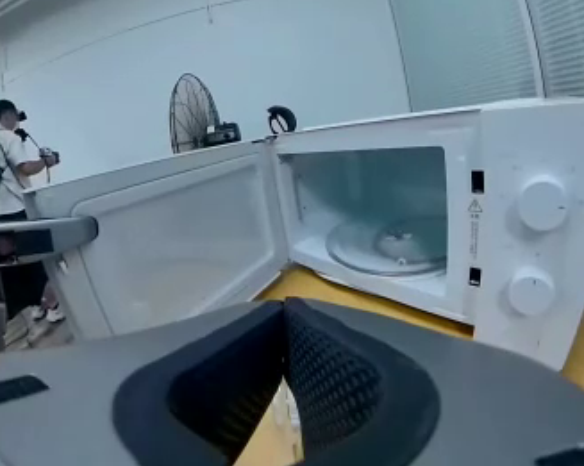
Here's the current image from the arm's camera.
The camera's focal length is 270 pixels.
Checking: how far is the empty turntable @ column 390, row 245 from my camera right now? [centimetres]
44 cm

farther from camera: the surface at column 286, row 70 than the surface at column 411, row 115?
Yep

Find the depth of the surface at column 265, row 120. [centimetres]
190 cm

